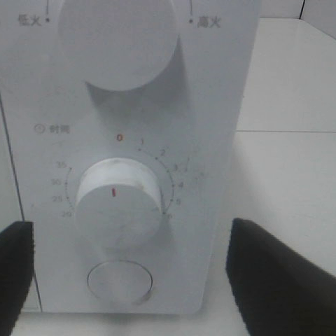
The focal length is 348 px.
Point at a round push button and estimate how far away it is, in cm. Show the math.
Pixel: (121, 281)
Edge pixels: (87, 282), (151, 282)
Apparent span = 151 − 87 = 64 px
Real span ≈ 3.5 cm
Depth = focal length × real span ÷ apparent span = 348 × 3.5 ÷ 64 = 19.0 cm
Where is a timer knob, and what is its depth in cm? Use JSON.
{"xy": [116, 210], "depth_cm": 14.8}
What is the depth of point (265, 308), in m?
0.09
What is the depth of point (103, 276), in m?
0.19
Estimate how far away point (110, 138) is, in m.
0.15
